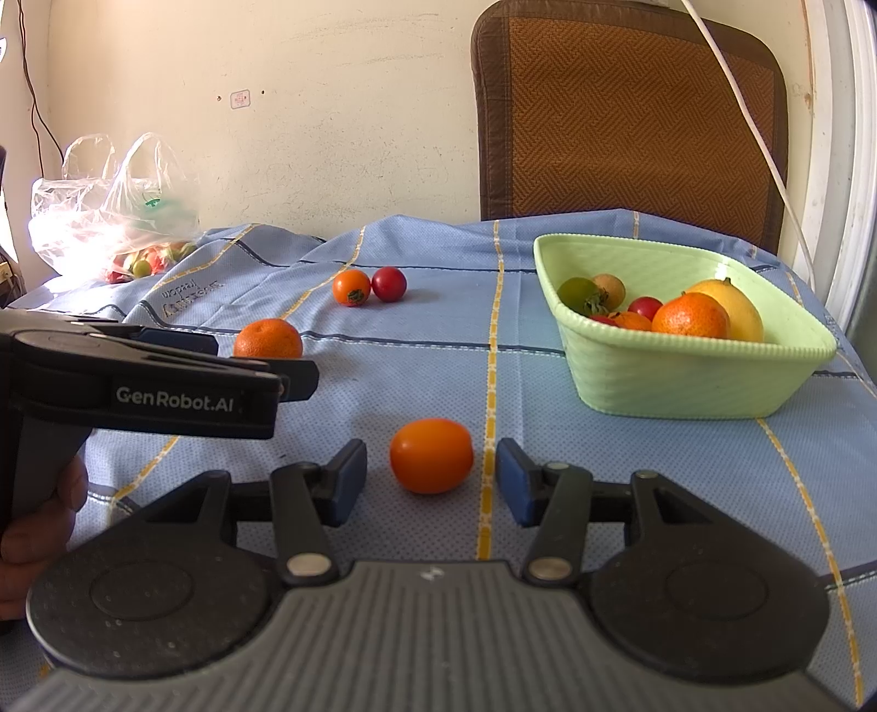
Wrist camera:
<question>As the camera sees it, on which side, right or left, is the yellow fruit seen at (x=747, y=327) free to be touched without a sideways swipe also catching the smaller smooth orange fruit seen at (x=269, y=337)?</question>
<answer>right</answer>
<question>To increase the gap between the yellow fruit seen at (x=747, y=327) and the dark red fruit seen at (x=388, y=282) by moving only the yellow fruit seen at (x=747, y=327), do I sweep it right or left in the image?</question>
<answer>right</answer>
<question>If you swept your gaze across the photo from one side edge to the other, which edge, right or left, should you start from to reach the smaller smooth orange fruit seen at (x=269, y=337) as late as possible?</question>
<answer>right</answer>
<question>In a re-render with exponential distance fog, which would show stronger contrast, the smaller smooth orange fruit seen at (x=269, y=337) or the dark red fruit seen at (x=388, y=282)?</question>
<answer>the smaller smooth orange fruit</answer>
